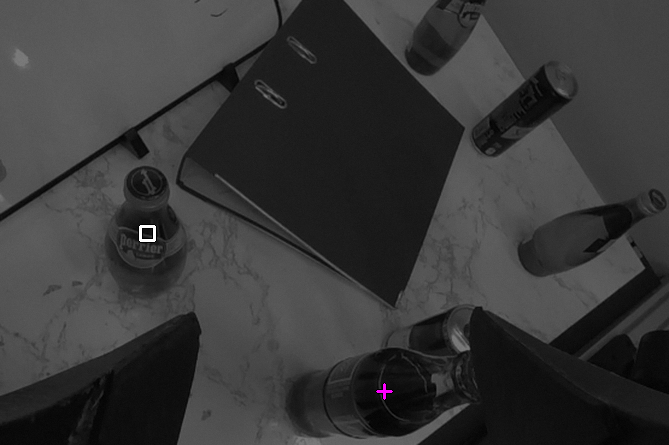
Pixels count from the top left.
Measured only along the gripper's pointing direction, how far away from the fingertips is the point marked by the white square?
about 6.1 in

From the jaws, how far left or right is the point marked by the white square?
5.3 in to the left

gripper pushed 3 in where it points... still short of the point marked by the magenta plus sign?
no

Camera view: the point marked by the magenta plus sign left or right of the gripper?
right

